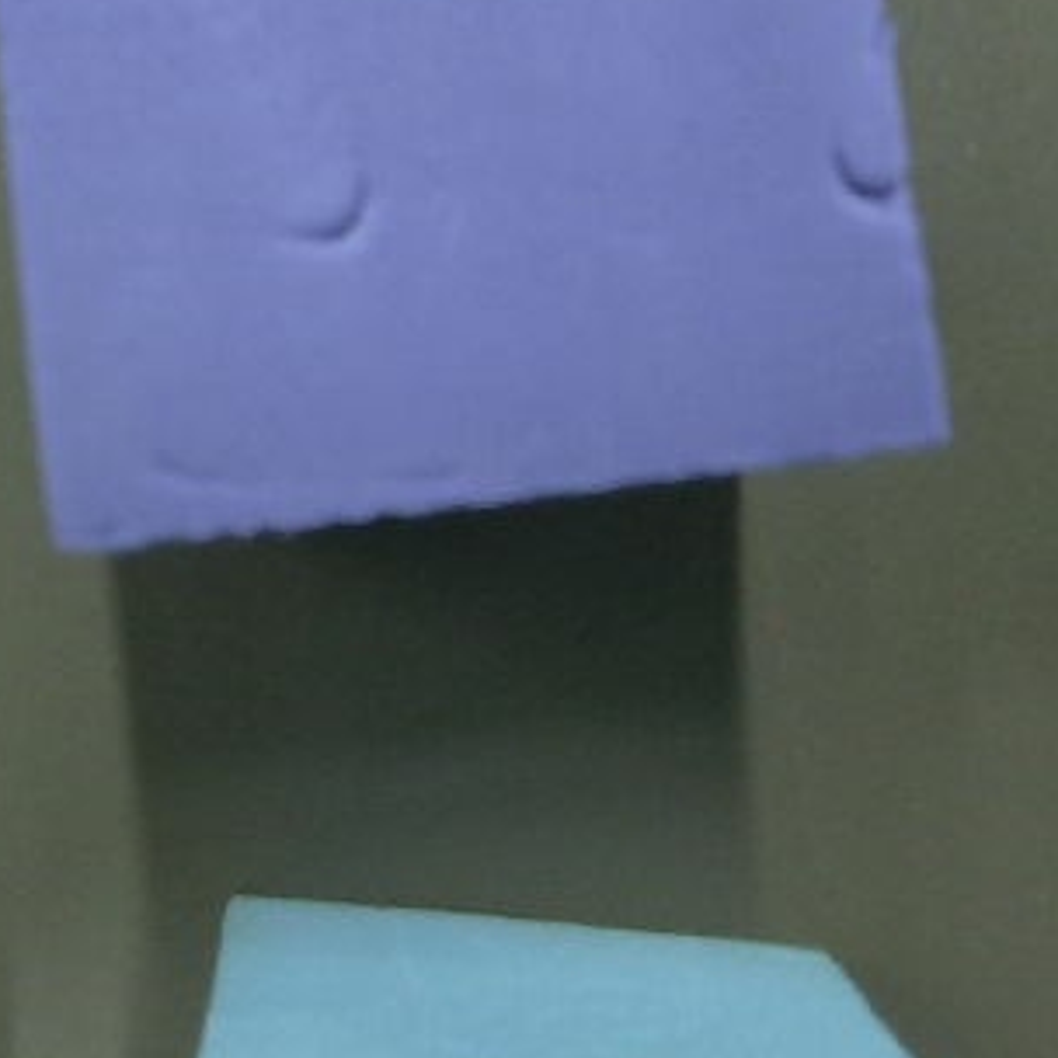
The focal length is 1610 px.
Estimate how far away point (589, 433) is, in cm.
10.8
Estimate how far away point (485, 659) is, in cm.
16.8
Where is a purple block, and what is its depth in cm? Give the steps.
Pixel: (447, 29)
Endpoints: (8, 122), (886, 14)
Span in pixels = √((886 − 8)² + (122 − 14)²) = 885 px
True span ≈ 6.0 cm
Distance from the camera = focal length × true span / span in pixels = 1610 × 6.0 / 885 = 10.9 cm
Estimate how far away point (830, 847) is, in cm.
16.7
